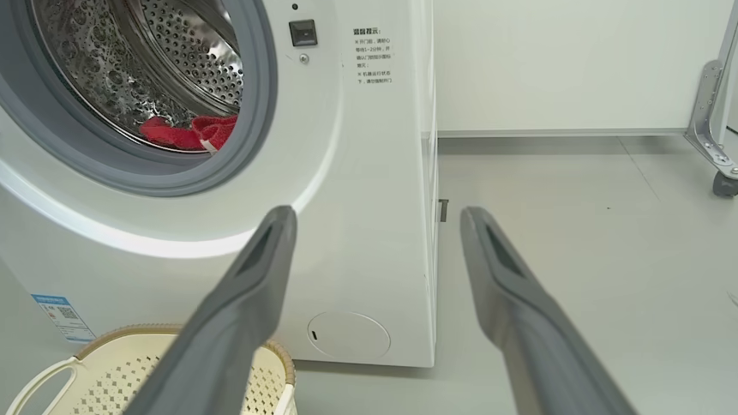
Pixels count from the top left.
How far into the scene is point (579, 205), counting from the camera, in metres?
0.846 m
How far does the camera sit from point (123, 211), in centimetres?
47.8 cm
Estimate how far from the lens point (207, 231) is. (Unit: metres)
0.474 m
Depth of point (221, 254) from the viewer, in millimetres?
471 mm
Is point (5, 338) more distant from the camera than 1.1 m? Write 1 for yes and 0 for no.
0
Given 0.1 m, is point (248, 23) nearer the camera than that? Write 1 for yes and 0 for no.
0
